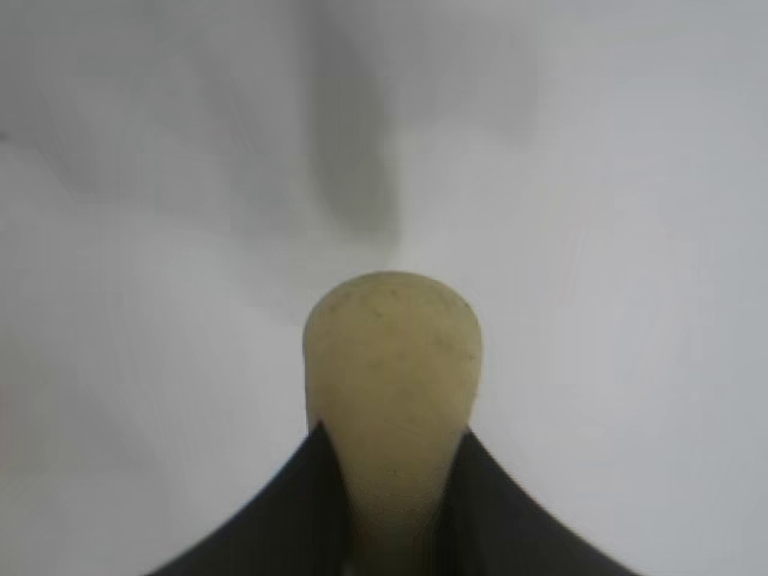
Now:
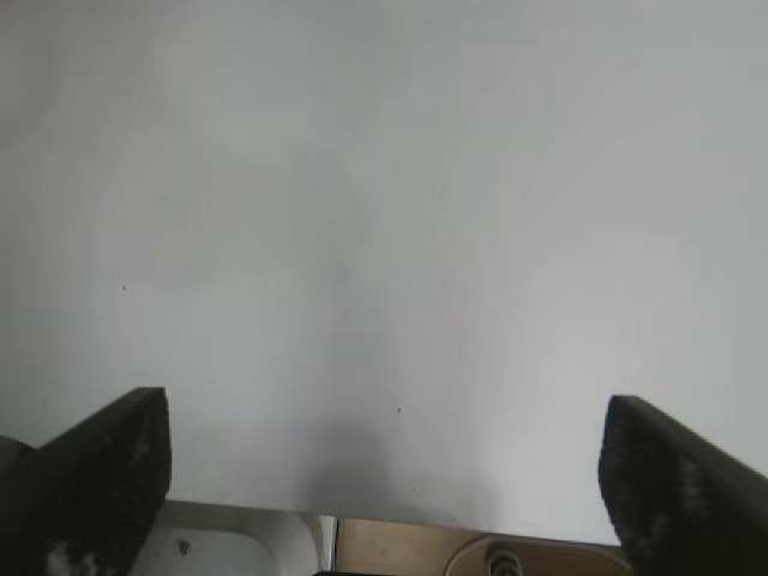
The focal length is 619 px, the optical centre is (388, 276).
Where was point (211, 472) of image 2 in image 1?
out of view
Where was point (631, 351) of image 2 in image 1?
out of view
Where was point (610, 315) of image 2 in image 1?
out of view
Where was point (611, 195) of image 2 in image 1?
out of view
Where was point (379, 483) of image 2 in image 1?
out of view
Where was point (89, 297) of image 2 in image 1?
out of view
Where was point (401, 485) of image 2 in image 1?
out of view
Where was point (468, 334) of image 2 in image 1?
out of view
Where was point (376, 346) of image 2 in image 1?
out of view
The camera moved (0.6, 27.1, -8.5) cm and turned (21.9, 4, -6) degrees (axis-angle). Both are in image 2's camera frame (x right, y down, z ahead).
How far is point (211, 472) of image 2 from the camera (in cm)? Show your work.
Same point in image 1: out of view, so can't triangulate
Depth: about 28.3 cm
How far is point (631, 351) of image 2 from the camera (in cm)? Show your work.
Same point in image 1: out of view, so can't triangulate
Depth: about 28.1 cm
